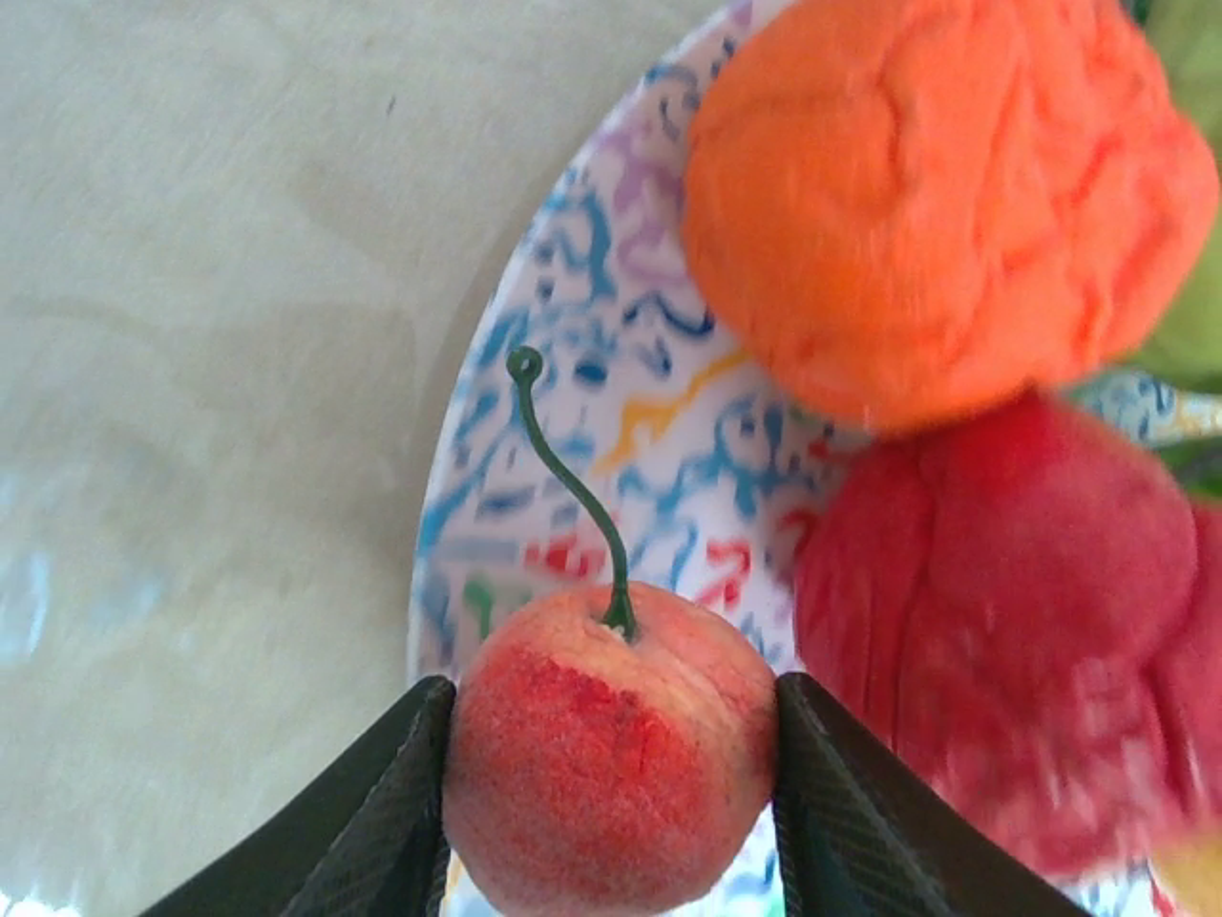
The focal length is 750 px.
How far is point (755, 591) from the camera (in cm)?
13.3
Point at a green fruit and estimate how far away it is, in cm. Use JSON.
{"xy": [1180, 352], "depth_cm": 11.7}
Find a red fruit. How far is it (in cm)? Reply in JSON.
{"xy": [613, 763], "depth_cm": 7.7}
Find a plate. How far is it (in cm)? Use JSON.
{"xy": [711, 472], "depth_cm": 12.7}
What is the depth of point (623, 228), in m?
0.11
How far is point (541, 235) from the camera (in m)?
0.10
